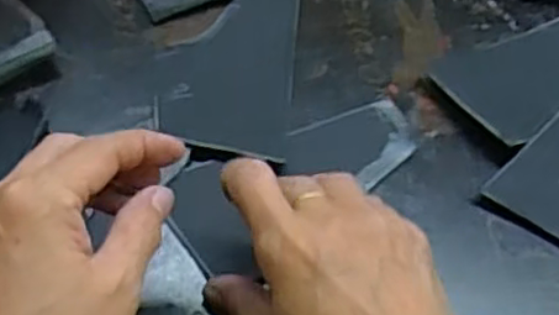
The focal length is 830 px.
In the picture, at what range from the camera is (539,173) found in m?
0.450

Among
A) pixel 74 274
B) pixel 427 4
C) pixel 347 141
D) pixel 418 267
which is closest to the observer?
pixel 74 274

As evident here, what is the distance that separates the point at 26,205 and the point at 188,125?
174 mm

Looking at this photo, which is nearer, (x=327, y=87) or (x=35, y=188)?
(x=35, y=188)

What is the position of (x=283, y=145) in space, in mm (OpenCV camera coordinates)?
(2, -7, 461)

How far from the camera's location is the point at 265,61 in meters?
0.497

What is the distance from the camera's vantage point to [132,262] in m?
0.314

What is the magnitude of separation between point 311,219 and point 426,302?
0.057 meters

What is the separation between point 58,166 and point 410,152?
0.715 feet

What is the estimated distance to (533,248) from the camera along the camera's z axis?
433 mm

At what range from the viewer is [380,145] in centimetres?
46.3

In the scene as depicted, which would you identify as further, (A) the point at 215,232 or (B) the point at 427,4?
(B) the point at 427,4

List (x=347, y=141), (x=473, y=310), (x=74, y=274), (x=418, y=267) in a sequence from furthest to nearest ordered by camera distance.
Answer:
(x=347, y=141)
(x=473, y=310)
(x=418, y=267)
(x=74, y=274)

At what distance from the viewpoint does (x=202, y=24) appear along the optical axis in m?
0.512

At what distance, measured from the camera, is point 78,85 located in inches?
18.78

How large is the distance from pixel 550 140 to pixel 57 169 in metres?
0.270

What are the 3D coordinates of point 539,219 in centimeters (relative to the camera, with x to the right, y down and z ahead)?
(13.6, 3.2, 44.4)

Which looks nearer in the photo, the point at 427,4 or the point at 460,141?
the point at 460,141

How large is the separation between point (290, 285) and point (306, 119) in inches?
6.18

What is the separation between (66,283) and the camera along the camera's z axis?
0.290 meters

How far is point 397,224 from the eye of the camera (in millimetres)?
355

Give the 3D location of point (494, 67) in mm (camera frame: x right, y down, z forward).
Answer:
(124, -52, 490)

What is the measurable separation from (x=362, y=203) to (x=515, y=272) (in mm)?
109
